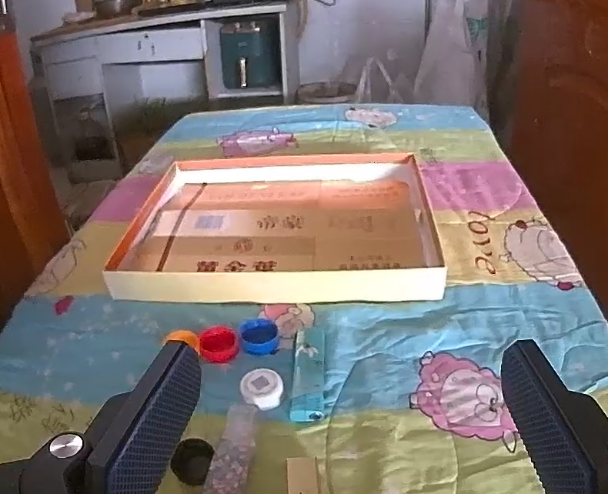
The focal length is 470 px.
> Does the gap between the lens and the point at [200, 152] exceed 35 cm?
Yes
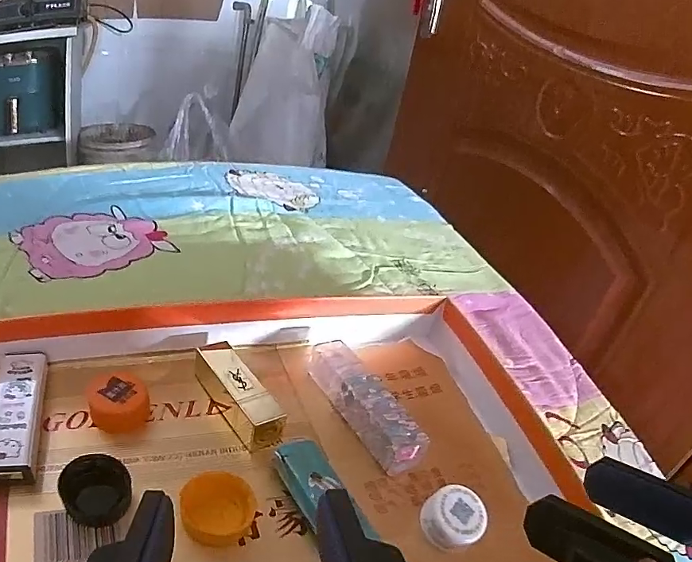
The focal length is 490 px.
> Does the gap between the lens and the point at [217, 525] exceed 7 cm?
Yes
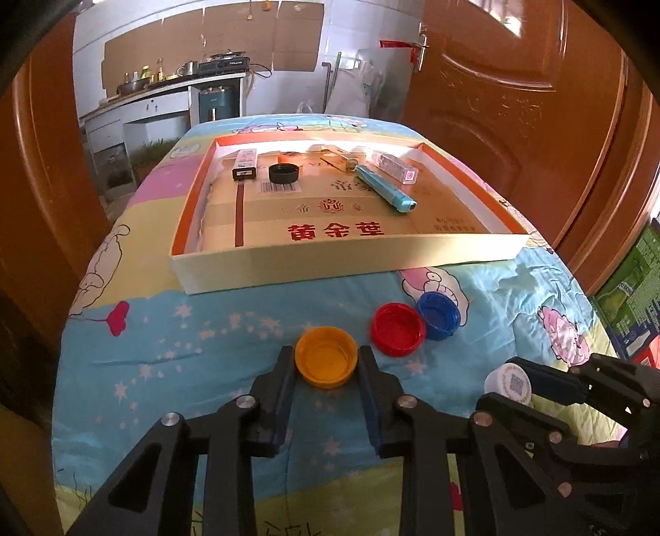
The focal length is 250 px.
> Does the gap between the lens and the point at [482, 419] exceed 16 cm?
No
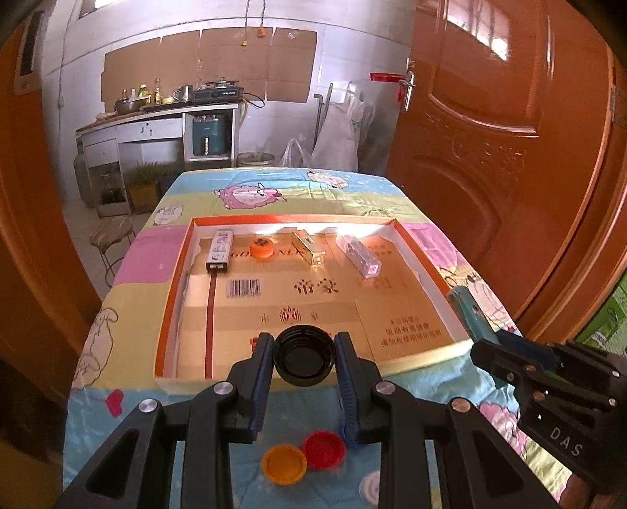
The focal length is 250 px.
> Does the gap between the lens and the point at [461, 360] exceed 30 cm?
No
